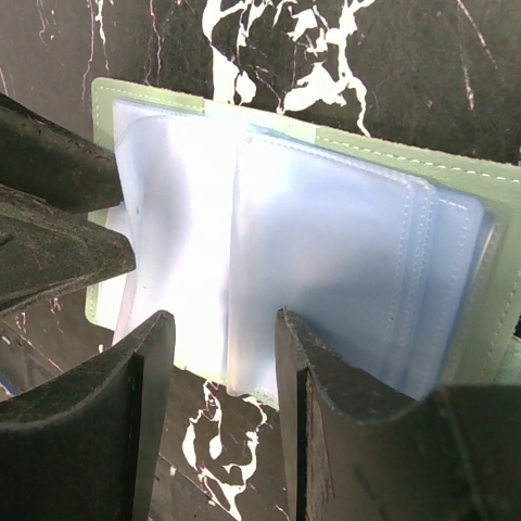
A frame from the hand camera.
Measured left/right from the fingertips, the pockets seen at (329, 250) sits 3.0 centimetres to the right.
